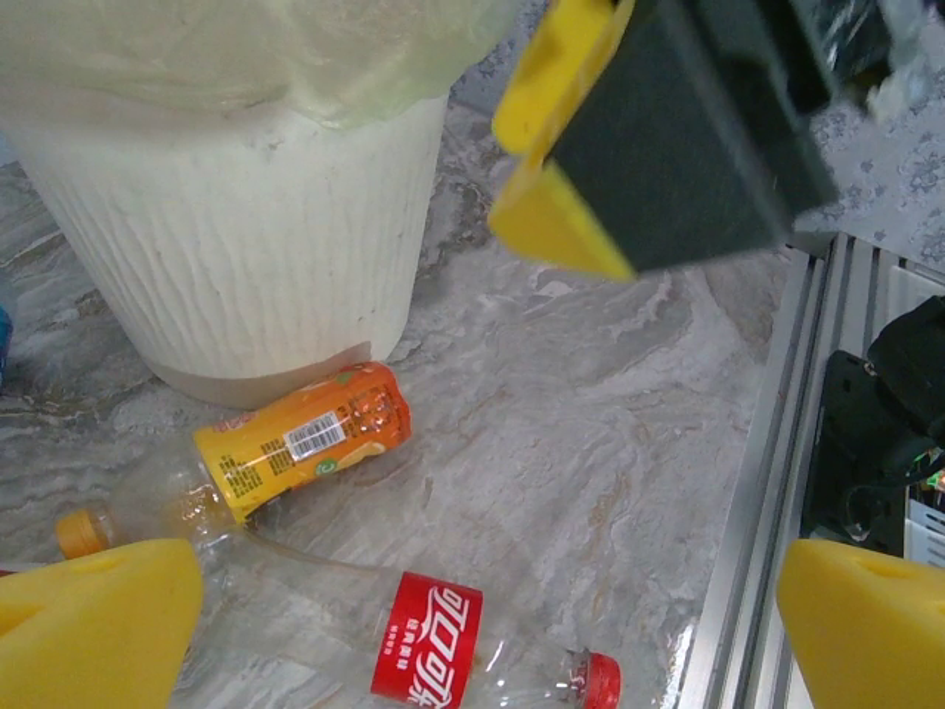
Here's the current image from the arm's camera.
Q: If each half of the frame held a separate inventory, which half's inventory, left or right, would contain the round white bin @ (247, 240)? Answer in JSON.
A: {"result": "left"}
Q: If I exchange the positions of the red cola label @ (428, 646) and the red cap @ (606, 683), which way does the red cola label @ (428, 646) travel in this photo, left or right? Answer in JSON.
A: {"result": "right"}
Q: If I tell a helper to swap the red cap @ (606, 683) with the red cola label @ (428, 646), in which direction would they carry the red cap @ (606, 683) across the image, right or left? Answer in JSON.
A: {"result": "left"}
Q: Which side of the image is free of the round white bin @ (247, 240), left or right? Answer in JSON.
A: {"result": "right"}
